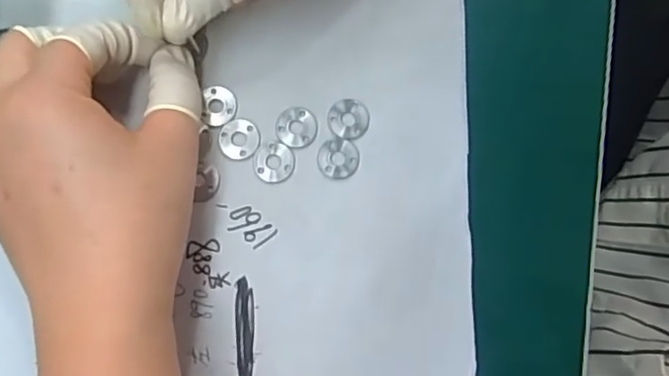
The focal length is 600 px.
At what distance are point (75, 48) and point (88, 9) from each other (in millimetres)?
54

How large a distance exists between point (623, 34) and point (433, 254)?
330 millimetres

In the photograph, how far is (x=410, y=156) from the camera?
250 millimetres

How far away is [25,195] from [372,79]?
0.144 metres

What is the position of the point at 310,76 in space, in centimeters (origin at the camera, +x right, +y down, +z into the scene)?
(-1.1, -4.7, 25.3)

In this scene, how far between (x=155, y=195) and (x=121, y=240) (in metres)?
0.018

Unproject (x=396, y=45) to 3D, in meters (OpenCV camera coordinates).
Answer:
(0.026, -0.061, 0.258)

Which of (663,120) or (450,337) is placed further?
(663,120)

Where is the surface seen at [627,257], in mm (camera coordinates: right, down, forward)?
(167, 39, 366)

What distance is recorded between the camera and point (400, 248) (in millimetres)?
245

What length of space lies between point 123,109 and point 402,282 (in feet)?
0.438

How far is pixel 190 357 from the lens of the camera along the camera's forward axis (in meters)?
0.234

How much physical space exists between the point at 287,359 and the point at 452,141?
11.0cm

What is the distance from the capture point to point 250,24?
0.828 feet

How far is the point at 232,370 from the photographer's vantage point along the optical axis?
23.5cm

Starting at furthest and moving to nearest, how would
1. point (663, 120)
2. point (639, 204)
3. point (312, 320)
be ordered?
point (663, 120) > point (639, 204) > point (312, 320)

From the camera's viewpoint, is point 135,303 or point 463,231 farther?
point 463,231

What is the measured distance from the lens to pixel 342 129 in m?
0.251

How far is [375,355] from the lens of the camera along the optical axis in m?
0.239

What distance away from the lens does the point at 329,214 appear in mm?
245

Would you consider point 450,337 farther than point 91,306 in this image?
Yes

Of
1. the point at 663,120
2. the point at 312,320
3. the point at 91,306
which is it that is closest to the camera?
the point at 91,306

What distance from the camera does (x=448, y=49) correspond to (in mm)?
258
